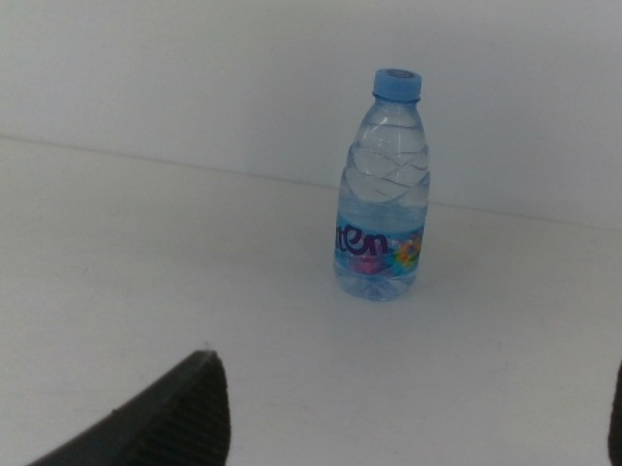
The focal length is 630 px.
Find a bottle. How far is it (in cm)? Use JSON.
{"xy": [385, 189], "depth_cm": 42.6}
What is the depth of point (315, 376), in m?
0.394
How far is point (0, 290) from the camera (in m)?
0.421
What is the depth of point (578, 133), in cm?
60.8
